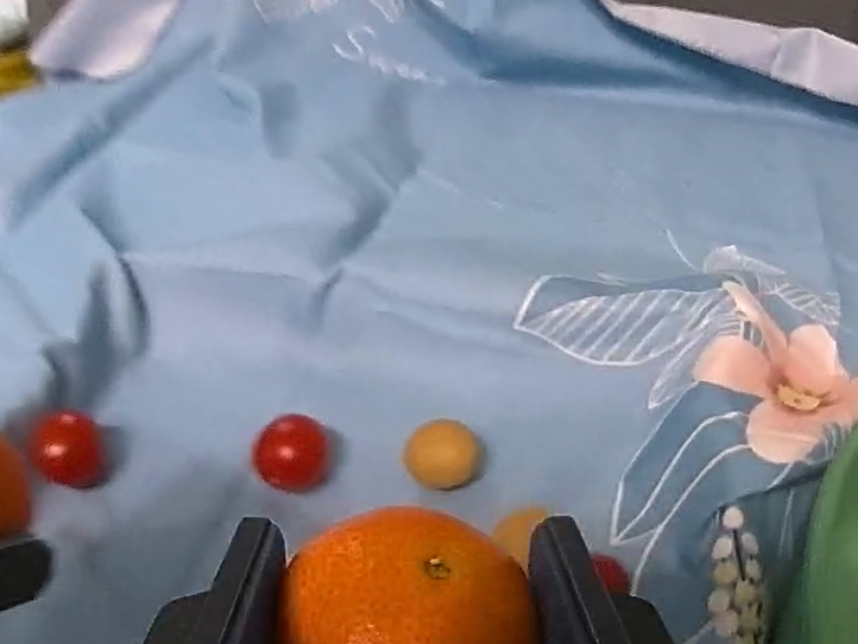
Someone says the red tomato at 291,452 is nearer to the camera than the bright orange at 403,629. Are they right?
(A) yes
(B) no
B
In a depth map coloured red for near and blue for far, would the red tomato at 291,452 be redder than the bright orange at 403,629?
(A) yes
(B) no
B
